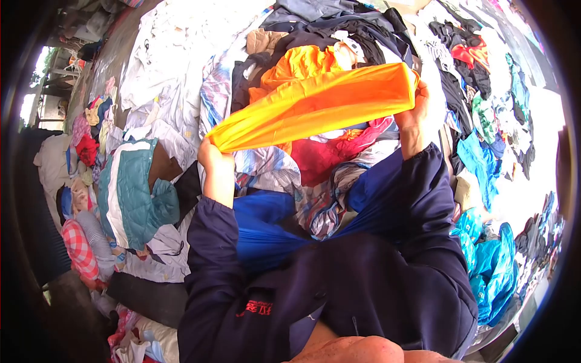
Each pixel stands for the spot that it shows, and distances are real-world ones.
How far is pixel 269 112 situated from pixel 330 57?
0.40m

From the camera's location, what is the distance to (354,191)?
708 millimetres

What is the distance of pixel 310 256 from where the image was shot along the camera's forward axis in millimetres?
350

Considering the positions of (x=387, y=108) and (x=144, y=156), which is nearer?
(x=387, y=108)

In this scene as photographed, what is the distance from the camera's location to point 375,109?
1.022 feet

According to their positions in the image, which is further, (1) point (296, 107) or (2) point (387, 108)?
(1) point (296, 107)

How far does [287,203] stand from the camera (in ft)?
2.69

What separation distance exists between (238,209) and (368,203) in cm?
39.5

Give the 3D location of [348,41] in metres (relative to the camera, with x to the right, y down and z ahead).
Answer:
(0.241, -0.511, 0.562)

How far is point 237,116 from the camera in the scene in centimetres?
43.1

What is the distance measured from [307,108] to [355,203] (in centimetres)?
42.6

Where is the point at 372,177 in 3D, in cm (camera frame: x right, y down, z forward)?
(24.3, 1.4, 49.1)

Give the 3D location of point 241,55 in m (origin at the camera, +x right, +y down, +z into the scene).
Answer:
(-0.234, -0.597, 0.792)

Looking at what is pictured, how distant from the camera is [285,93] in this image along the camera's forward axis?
391 mm

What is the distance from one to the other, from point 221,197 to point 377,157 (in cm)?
63.0

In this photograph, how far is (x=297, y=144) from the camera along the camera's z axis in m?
0.84

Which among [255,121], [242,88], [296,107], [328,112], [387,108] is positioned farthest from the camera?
[242,88]

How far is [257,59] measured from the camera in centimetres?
77.3

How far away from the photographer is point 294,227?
2.733 feet

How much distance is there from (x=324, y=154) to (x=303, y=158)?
0.336 feet

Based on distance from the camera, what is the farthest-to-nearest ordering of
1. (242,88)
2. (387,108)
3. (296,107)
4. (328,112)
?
(242,88), (296,107), (328,112), (387,108)

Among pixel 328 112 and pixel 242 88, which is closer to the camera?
pixel 328 112

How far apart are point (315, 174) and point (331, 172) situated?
0.255ft
